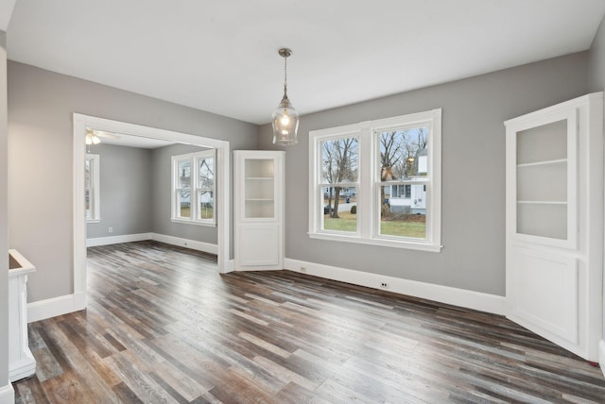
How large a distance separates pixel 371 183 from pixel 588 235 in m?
2.39

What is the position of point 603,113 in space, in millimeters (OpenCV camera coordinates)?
(2471, -725, 2385)

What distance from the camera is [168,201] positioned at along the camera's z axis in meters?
8.06

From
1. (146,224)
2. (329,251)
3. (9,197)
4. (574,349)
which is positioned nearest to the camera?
(574,349)

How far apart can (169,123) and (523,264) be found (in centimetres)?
488

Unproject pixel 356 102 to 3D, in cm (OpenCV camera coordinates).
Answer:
(82, -151, 440)

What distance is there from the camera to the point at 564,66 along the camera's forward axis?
2.92m

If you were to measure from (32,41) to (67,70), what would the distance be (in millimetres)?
640

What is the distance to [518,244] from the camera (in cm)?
308

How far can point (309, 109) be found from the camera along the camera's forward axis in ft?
15.7

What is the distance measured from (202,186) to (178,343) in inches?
201

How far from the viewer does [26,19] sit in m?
2.32

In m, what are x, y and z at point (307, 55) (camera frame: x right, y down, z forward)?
(0.05, -1.48, 2.92)

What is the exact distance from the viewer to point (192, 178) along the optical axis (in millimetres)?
7441

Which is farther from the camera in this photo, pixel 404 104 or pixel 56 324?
pixel 404 104

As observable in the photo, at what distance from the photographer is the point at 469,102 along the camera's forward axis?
3.47m

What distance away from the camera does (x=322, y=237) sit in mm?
4840

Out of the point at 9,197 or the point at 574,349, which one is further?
the point at 9,197

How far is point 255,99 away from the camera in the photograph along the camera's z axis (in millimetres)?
4266

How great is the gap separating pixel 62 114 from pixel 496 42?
4.64 meters

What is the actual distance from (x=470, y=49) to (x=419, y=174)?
158 cm

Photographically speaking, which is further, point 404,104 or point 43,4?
point 404,104

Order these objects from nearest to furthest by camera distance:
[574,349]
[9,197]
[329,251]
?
[574,349] → [9,197] → [329,251]
